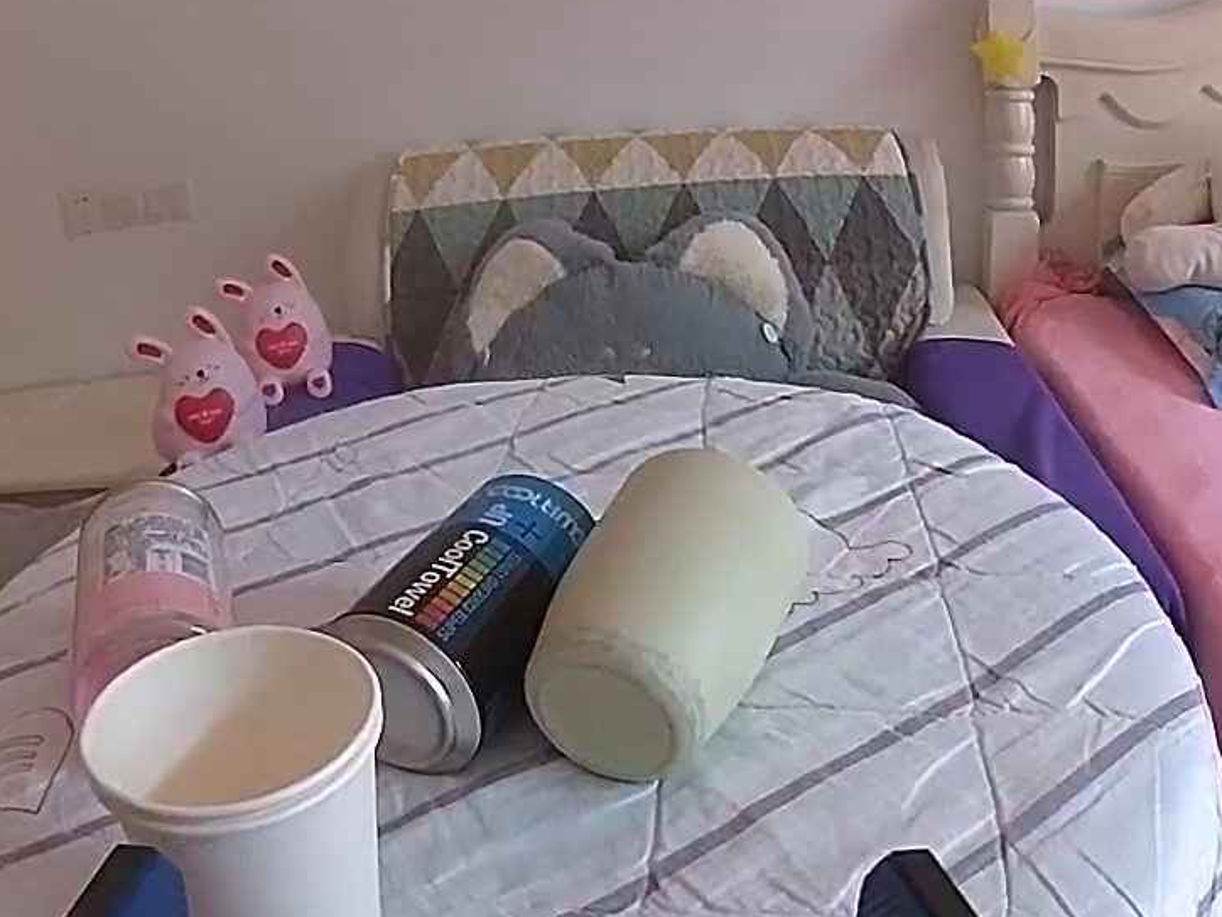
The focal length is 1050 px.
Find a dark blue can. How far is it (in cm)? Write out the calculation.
Location: (476, 600)
Edges: (409, 551), (522, 676)
Apparent size = √((522 − 409)² + (676 − 551)²) = 169 px
True size ≈ 5.8 cm
Depth = focal length × true size ÷ apparent size = 1050 × 5.8 ÷ 169 = 36.0 cm
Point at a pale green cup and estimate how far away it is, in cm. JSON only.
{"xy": [674, 618], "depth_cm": 31.7}
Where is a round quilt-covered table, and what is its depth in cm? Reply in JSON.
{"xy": [875, 787], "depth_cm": 31.1}
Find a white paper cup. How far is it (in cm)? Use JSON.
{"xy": [267, 806], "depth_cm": 21.1}
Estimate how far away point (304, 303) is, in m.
1.138
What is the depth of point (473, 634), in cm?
33.4
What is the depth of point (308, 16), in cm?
130.5
